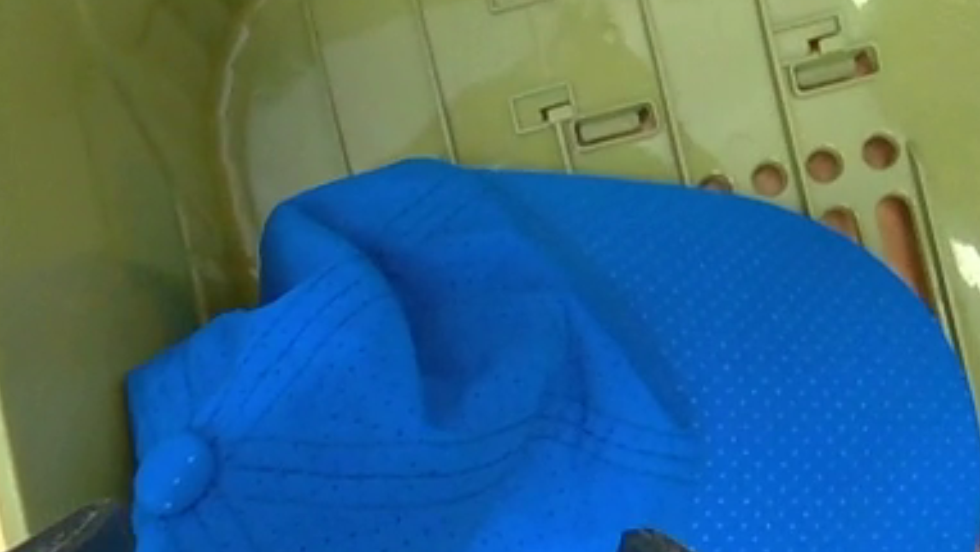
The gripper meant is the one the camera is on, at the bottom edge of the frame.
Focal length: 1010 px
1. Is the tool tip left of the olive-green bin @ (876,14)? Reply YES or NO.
YES
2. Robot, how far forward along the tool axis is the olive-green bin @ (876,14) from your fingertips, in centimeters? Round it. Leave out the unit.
20
